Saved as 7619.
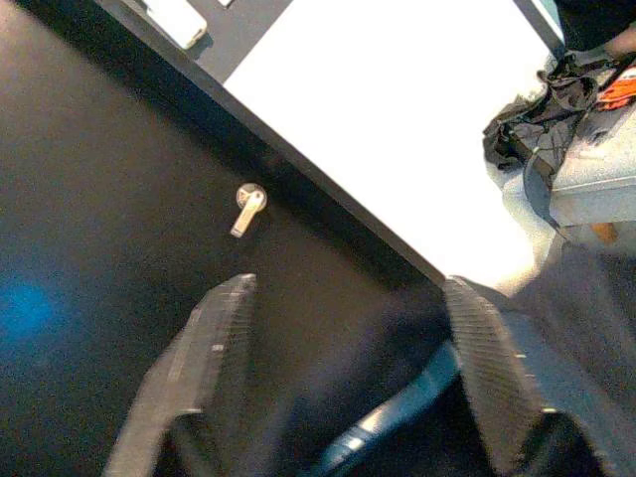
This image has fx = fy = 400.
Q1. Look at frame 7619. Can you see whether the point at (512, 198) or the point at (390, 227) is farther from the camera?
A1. point at (512, 198)

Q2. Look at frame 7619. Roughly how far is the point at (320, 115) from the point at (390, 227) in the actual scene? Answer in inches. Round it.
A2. 11

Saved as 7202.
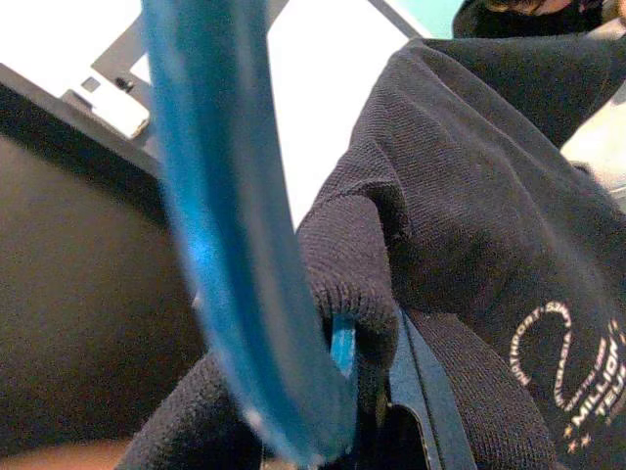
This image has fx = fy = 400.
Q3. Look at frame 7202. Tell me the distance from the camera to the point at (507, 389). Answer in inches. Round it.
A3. 4

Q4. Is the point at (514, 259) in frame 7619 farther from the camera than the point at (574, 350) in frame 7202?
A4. Yes.

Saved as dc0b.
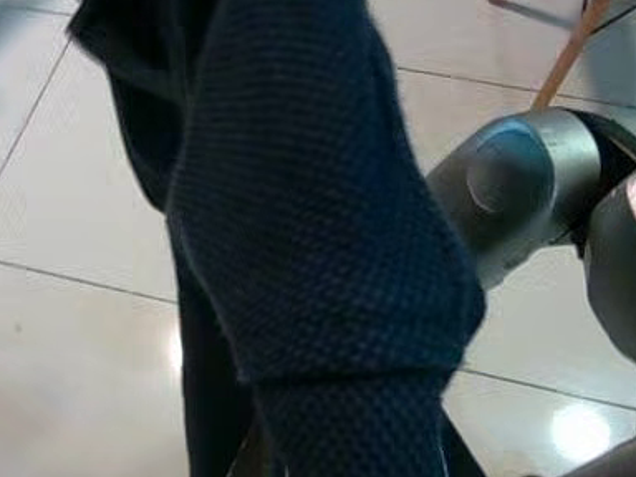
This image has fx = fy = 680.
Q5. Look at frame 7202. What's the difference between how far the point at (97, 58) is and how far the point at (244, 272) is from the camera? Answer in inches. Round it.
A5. 28

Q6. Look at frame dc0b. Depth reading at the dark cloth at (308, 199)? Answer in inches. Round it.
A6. 3

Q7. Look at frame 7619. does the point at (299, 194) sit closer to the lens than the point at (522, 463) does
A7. No.

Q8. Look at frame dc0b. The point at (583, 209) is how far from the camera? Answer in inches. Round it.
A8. 17

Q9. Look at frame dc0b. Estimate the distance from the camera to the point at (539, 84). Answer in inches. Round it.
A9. 48

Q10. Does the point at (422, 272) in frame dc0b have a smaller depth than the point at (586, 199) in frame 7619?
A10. Yes.

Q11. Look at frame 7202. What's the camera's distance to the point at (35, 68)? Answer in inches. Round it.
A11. 29

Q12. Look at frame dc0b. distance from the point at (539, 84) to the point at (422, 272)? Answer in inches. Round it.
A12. 50

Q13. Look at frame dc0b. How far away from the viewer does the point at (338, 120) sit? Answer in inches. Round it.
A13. 3

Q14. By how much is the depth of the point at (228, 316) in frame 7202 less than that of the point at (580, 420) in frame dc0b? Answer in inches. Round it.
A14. 34

